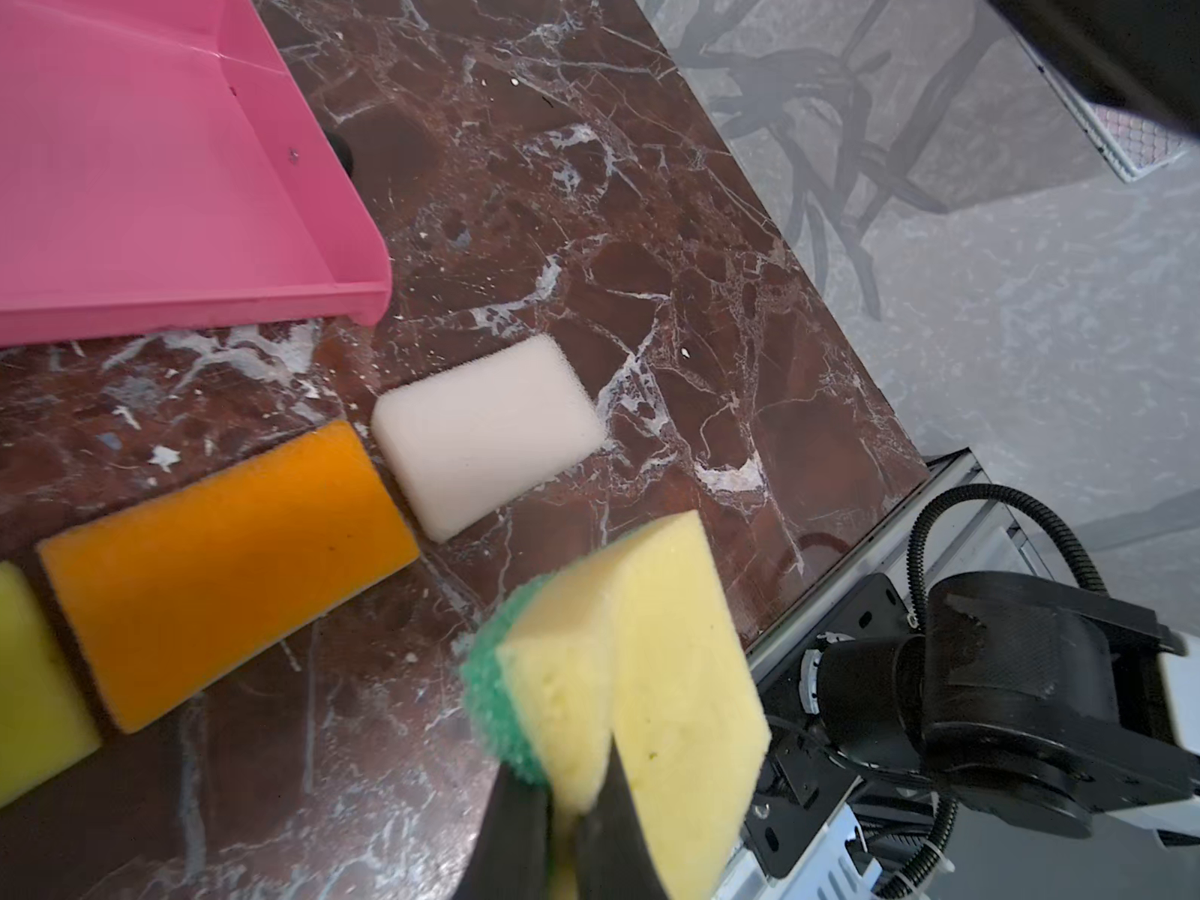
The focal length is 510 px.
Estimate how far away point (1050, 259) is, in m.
0.407
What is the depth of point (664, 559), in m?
0.126
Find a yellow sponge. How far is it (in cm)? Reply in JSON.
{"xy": [664, 658], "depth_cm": 11.4}
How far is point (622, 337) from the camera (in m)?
0.358
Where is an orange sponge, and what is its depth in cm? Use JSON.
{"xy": [188, 579], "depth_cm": 19.3}
